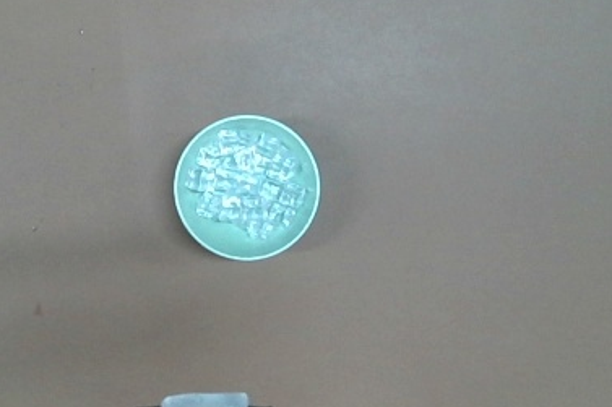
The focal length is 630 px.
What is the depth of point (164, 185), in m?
0.628
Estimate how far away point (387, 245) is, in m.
0.636
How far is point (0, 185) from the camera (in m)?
0.629
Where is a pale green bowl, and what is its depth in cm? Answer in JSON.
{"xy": [224, 239], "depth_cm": 60.3}
